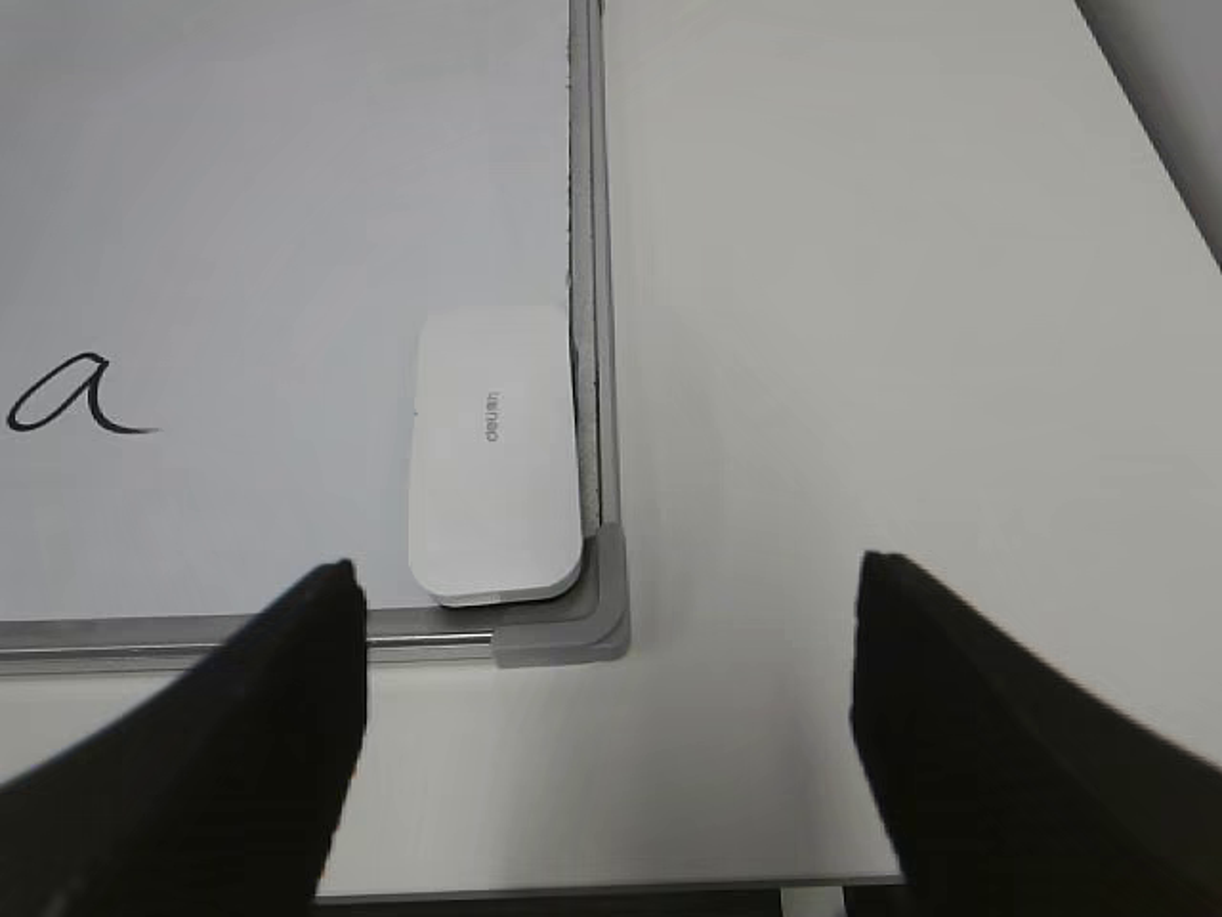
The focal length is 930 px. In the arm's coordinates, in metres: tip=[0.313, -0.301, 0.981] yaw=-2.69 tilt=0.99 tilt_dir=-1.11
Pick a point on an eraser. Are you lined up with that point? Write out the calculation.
Eraser: pixel (493, 457)
Going straight down, the gripper lands at: (603, 835)
Offset right in the image ≈ -0.035 m
Offset up in the image ≈ 0.113 m
Image right, in the arm's axes = (cos(yaw), sin(yaw)) = (cos(-2.69), sin(-2.69)) = (-0.900, -0.436)
Image up, in the arm's axes = (-sin(yaw), cos(yaw)) = (0.436, -0.900)
Move = offset right × image right + offset up × image up = -0.035 × (-0.900, -0.436) + 0.113 × (0.436, -0.900) = (0.081, -0.086) m
Target = tip + move = (0.313, -0.301) + (0.081, -0.086) = (0.394, -0.387) m
Distance to move = √(0.081² + (-0.086)²) = 0.118 m
Lined up (within 0.02 m)? 0.118 ≥ 0.02, so no
